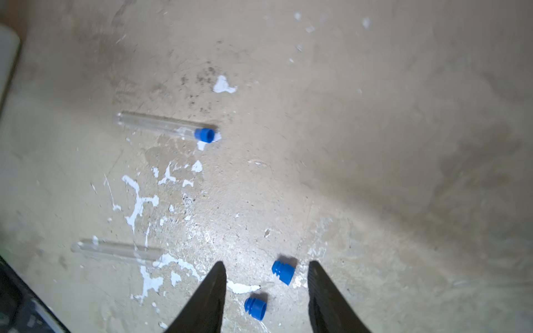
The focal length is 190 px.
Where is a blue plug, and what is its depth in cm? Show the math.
Pixel: (254, 305)
Opposite edges: (244, 302), (265, 312)
Apparent size = sqrt((265 - 244)**2 + (312 - 302)**2) = 23 px
True size ~ 2.2 cm
Depth = focal length * true size / apparent size = 190 * 2.2 / 23 = 18.2 cm
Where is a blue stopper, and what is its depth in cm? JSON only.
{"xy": [282, 269], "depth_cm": 17.9}
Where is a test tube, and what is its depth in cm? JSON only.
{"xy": [182, 128], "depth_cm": 22.7}
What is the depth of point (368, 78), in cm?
18.2
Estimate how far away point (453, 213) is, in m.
0.156
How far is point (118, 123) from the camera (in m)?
0.271
